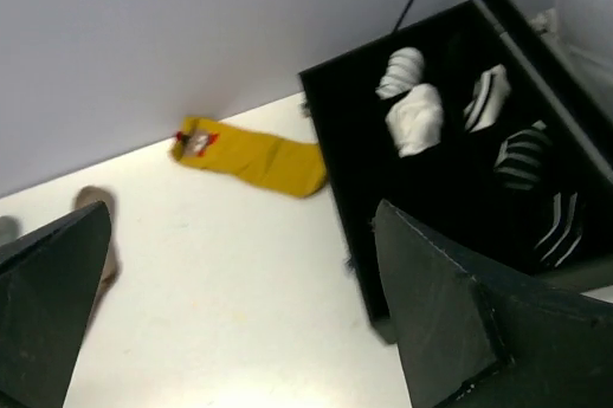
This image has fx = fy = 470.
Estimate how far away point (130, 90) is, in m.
0.700
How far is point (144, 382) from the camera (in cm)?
57.0
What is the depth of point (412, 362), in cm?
11.4
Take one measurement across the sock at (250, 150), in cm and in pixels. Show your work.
Actual size ~ 7.6 cm
Edge pixels: (244, 180), (255, 132)
Size in the image = sqrt((255 - 244)**2 + (180 - 132)**2) = 49 px
